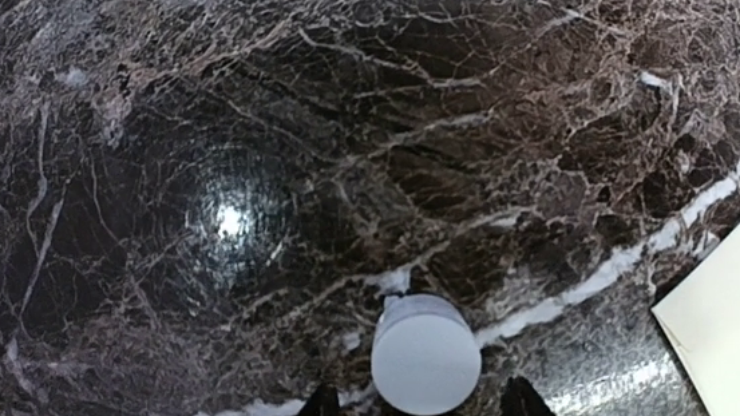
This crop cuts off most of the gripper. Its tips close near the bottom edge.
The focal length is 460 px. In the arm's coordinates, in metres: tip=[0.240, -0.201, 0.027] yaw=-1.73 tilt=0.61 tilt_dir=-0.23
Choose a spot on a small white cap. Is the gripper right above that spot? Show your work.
Small white cap: pixel (424, 355)
Spot straight below the gripper: (424, 401)
Error right in the image ≈ 0.000 m
Error up in the image ≈ 0.012 m
Image right, in the arm's axes = (cos(yaw), sin(yaw)) = (cos(-1.73), sin(-1.73)) = (-0.159, -0.987)
Image up, in the arm's axes = (-sin(yaw), cos(yaw)) = (0.987, -0.159)
Move = error right × image right + error up × image up = 0.000 × (-0.159, -0.987) + 0.012 × (0.987, -0.159) = (0.012, -0.002) m
Target = tip + move = (0.240, -0.201) + (0.012, -0.002) = (0.252, -0.203) m
Distance to move = √(0.012² + (-0.002)²) = 0.012 m
Lined up (within 0.02 m)? 0.012 < 0.02, so yes
